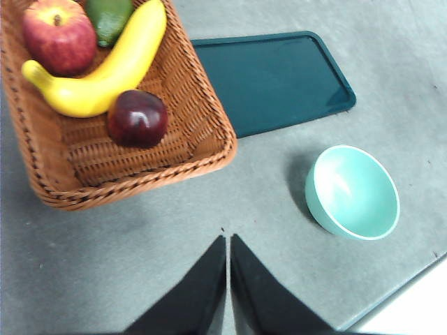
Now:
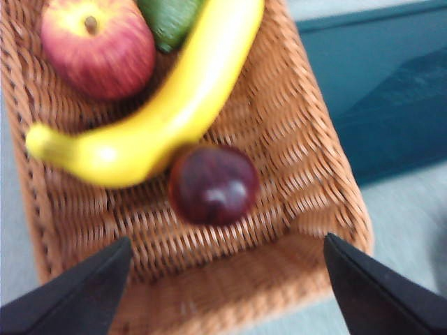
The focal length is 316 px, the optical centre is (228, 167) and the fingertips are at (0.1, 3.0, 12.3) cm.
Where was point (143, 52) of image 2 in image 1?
[90, 39]
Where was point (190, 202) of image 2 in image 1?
[123, 118]
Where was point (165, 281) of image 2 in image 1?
[107, 183]
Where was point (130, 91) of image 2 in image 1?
[81, 64]
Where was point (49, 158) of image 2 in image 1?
[35, 82]
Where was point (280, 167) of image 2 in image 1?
[183, 118]
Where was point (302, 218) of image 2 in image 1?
[199, 145]
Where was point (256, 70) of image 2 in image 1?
[164, 61]
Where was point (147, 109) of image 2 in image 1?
[93, 73]
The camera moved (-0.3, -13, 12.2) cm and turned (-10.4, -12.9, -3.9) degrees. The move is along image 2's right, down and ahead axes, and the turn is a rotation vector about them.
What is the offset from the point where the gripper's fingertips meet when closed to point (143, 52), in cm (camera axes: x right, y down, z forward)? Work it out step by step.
Match in image 1: (90, 39)
Lens distortion: small
Corrected for the turn = (90, 39) rotated by (10.4, 12.9, 3.9) degrees = (171, -29)
Parallax in y = -29 − 52 = -81 px
Pixels from centre = -29 − 167 = -196 px
Depth = (focal length × move down − pixels from centre × move ahead) / parallax = (316 × (-13) − (-196) × 12.2) / (-81) = (-4108 − (-2391.2)) / (-81) = -1716.8 / (-81) = 21.2 cm
Right of the camera = (x − centre x) × depth / focal length = (143 − 228) × 21.2 / 316 = -5.7 cm
Down from the camera = (y − centre y) × depth / focal length = (52 − 167) × 21.2 / 316 = -7.7 cm
Offset = (right, down, depth) − fingertips = (-5.7, -7.7, 21.2) − (0.1, 3.0, 12.3) = (-5.8, -10.7, 8.9) cm
Between the fingers? no
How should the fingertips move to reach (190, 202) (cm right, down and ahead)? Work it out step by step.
Match in image 1: (123, 118)
Lens distortion: small
Corrected for the turn = (123, 118) rotated by (10.4, 12.9, 3.9) degrees = (200, 56)
Parallax in y = 56 − 202 = -146 px
Pixels from centre = 56 − 167 = -111 px
Depth = (focal length × move down − pixels from centre × move ahead) / parallax = (316 × (-13) − (-111) × 12.2) / (-146) = (-4108 − (-1354.2)) / (-146) = -2753.8 / (-146) = 18.9 cm
Right of the camera = (x − centre x) × depth / focal length = (190 − 228) × 18.9 / 316 = -2.3 cm
Down from the camera = (y − centre y) × depth / focal length = (202 − 167) × 18.9 / 316 = 2.1 cm
Offset = (right, down, depth) − fingertips = (-2.3, 2.1, 18.9) − (0.1, 3.0, 12.3) = (-2.4, -0.9, 6.6) cm
Between the fingers? no
